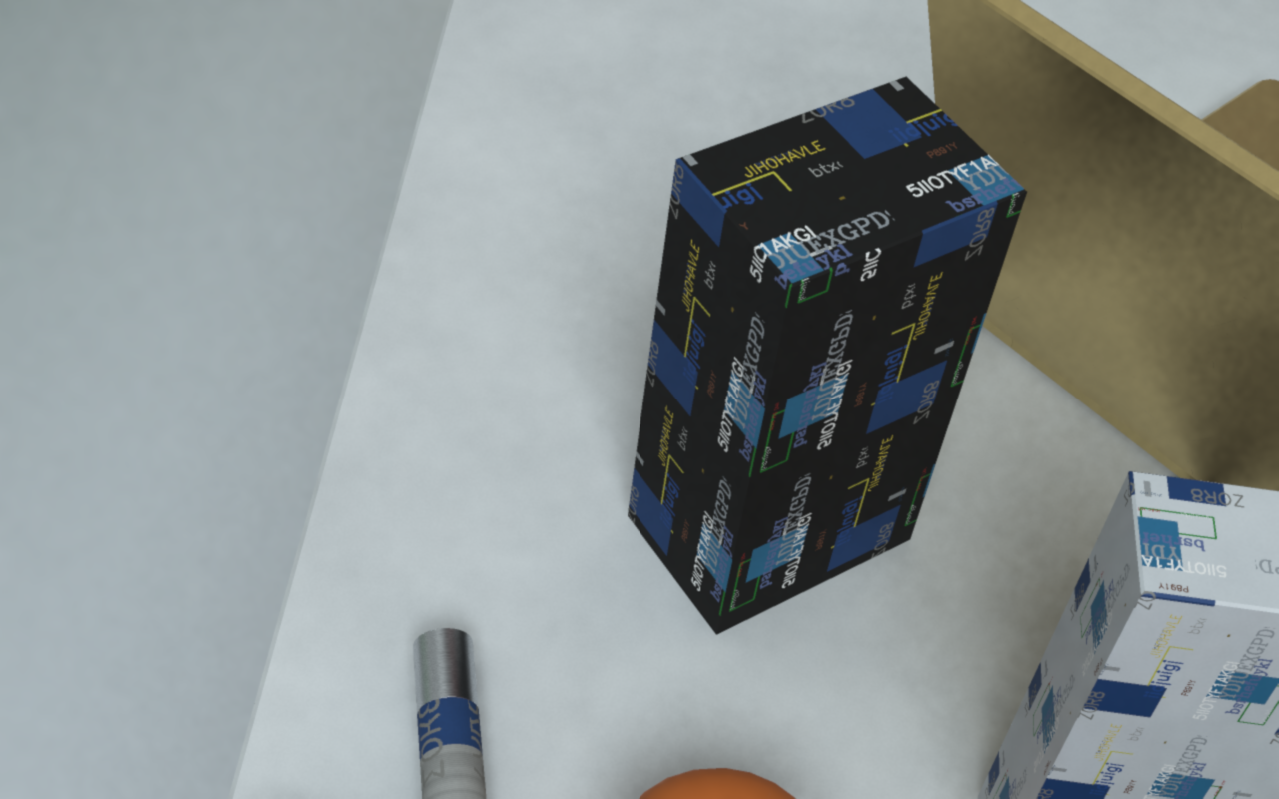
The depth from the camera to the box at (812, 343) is fifty-six centimetres.
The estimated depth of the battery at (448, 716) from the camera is sixty-one centimetres.
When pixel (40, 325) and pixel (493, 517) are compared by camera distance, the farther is pixel (40, 325).
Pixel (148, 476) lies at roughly one hundred forty-five centimetres from the camera.
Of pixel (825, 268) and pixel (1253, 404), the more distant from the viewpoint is pixel (1253, 404).
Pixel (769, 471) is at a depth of sixty centimetres.
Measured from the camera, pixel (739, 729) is sixty-four centimetres away.
